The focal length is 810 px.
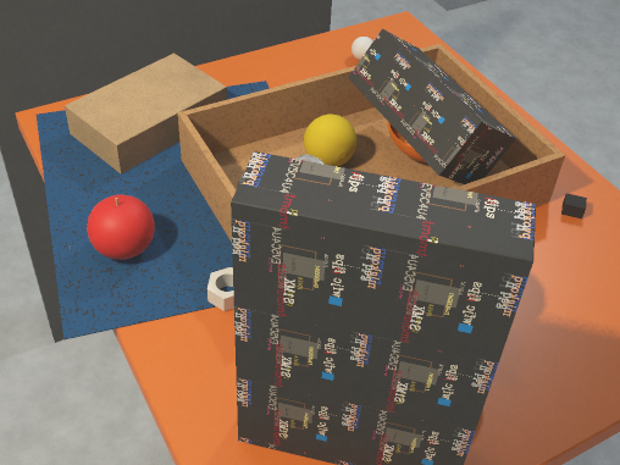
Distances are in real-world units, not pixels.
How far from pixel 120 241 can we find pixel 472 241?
1.487 ft

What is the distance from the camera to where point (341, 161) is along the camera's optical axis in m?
0.992

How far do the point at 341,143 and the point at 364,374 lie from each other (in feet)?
1.320

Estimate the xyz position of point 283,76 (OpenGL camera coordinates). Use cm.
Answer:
(-3.8, 22.5, -116.0)

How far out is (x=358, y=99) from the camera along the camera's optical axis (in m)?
1.085

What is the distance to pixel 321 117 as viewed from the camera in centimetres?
98.6

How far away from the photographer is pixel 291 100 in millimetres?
1028

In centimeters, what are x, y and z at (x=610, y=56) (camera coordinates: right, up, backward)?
(101.3, 59.1, -270.0)

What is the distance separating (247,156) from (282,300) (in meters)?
0.458

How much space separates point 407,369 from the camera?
618 millimetres

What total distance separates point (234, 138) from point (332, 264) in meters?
0.504

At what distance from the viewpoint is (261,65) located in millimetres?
1177

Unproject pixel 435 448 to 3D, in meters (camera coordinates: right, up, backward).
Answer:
(0.104, -0.180, -0.685)

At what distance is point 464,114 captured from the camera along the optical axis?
885mm

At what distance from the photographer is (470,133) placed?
875 mm

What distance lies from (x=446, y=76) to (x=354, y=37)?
29.5cm

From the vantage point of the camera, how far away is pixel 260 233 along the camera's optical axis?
0.551 metres
